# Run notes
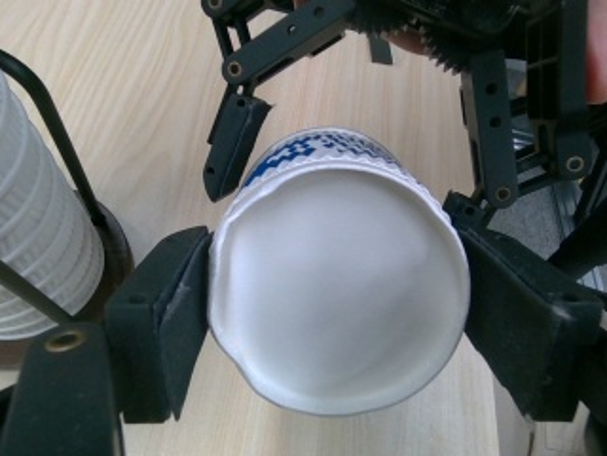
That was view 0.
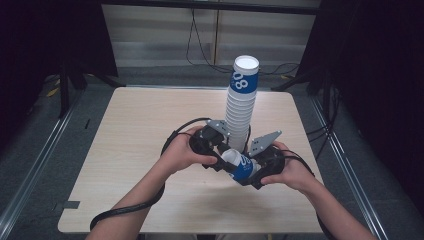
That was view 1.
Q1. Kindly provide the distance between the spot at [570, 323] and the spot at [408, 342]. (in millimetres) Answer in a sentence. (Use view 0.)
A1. The distance from the spot at [570, 323] to the spot at [408, 342] is 32mm.

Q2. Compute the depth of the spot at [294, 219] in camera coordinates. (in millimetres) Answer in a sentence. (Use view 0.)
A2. The spot at [294, 219] sits 85mm from the camera.

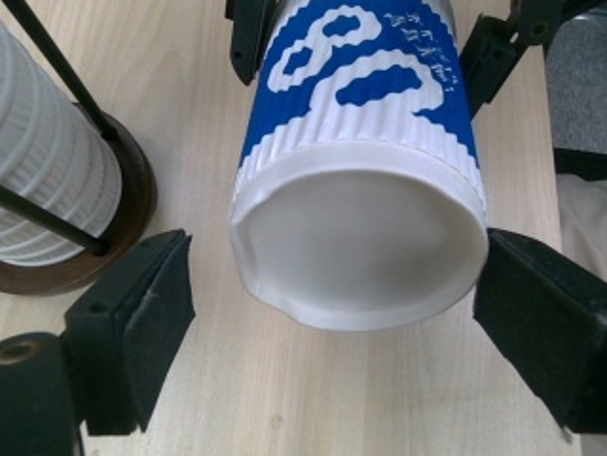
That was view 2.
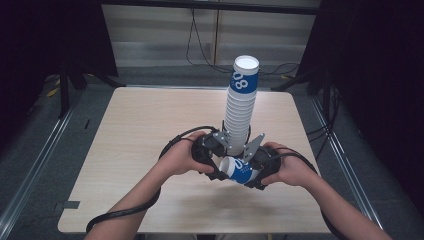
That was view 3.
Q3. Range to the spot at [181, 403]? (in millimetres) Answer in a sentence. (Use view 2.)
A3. The spot at [181, 403] is at a depth of 193mm.

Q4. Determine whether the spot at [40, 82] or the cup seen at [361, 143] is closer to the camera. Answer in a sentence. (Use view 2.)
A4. Comparing the spot at [40, 82] and the cup seen at [361, 143], the smaller distance from the camera belongs to the cup seen at [361, 143].

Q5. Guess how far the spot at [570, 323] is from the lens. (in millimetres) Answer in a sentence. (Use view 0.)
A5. The estimated depth of the spot at [570, 323] from the camera is 65mm.

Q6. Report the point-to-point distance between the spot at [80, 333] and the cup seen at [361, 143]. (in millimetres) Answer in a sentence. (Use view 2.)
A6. As the crow flies, the spot at [80, 333] to the cup seen at [361, 143] is 57mm.

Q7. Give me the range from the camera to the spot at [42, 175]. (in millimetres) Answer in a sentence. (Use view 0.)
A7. Looking through the camera, the spot at [42, 175] is about 151mm away.

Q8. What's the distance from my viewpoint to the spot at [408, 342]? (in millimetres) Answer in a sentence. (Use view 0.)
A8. In camera coordinates, the spot at [408, 342] has a depth of 89mm.

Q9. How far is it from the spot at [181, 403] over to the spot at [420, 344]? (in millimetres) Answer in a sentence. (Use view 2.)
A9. The distance separating the spot at [181, 403] and the spot at [420, 344] is roughly 121mm.

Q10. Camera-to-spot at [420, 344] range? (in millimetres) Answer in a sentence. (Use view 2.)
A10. The estimated depth of the spot at [420, 344] from the camera is 210mm.

